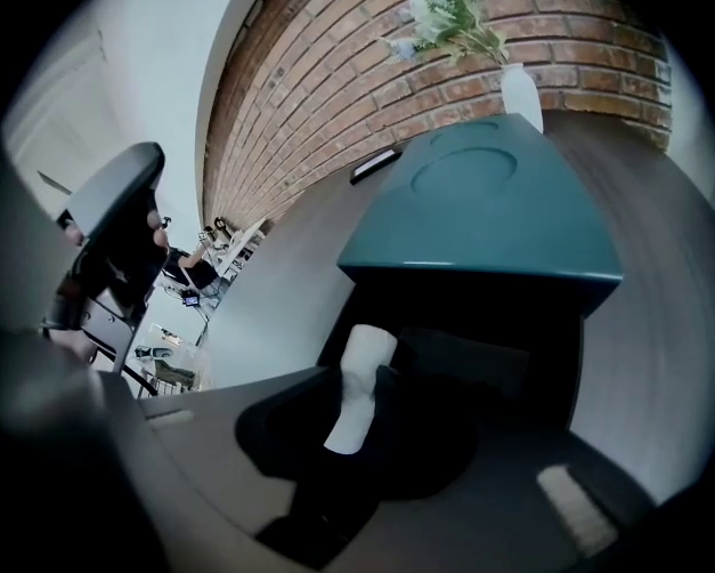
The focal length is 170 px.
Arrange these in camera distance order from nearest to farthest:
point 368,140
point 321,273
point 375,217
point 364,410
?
point 364,410
point 375,217
point 321,273
point 368,140

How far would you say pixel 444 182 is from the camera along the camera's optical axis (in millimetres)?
99

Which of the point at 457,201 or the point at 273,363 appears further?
the point at 273,363

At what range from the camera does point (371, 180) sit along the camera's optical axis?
1.179ft

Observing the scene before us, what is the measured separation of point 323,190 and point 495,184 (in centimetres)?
60.0

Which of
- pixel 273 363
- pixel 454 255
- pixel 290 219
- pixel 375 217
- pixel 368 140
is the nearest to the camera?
pixel 454 255

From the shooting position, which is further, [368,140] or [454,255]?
[368,140]

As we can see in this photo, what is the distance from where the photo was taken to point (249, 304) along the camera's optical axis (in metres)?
0.383

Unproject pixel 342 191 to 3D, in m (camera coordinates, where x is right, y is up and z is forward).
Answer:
(-0.041, 0.259, 0.427)

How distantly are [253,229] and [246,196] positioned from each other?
273 millimetres

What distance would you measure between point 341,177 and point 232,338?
0.580 m

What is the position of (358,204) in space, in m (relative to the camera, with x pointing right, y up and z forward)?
(0.002, 0.163, 0.321)

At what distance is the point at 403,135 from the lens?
40.6 cm

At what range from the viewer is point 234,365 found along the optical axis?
10.83 inches

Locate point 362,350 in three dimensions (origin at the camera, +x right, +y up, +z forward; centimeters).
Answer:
(0.3, -4.1, 10.6)

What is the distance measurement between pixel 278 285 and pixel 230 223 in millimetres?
2237

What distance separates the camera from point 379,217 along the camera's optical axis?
0.388ft

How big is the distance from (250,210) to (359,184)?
137.8 centimetres

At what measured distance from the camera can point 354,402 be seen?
101 millimetres

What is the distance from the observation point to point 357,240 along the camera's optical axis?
0.118 m

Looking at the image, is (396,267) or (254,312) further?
(254,312)

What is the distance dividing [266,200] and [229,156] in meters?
0.382

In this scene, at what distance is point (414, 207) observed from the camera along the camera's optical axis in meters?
0.102
